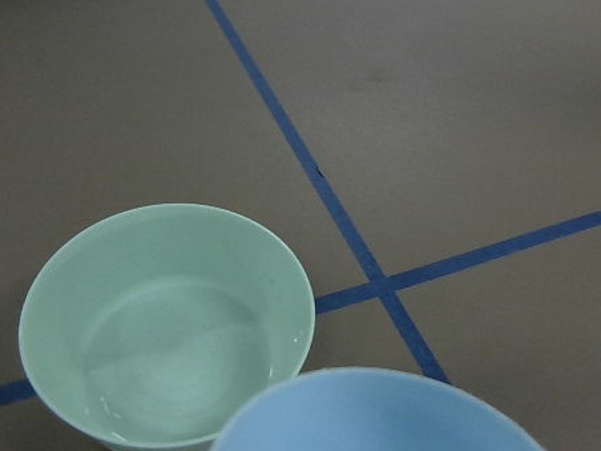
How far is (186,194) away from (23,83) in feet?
0.531

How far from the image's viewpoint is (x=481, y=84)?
47.6 cm

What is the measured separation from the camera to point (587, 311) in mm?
332

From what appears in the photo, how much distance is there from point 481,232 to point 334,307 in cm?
10.9

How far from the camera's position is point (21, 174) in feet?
1.212

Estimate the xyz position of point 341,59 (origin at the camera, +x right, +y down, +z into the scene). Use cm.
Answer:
(3.2, -13.2, 48.4)

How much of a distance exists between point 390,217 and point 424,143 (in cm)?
8.0

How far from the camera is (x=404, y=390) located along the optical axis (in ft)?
0.620

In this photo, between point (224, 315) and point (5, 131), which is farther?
point (5, 131)

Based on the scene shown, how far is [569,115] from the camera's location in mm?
457

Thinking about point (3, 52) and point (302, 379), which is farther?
point (3, 52)

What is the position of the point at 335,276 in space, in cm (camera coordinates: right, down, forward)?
(1.9, 2.8, 33.7)

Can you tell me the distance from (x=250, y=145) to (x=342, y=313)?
0.141 m

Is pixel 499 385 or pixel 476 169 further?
pixel 476 169

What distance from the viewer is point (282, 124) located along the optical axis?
0.423 metres

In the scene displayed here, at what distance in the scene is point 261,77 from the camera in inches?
18.03

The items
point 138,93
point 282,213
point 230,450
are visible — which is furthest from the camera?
point 138,93

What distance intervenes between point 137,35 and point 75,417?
33.3cm

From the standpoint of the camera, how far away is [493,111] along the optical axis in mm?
453

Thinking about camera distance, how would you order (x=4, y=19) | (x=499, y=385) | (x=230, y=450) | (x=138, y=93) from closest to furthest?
(x=230, y=450)
(x=499, y=385)
(x=138, y=93)
(x=4, y=19)

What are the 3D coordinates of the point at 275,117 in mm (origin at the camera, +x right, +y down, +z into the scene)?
(-17, -75, 427)

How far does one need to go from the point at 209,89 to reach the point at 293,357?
24.5cm

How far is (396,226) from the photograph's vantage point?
36.5cm
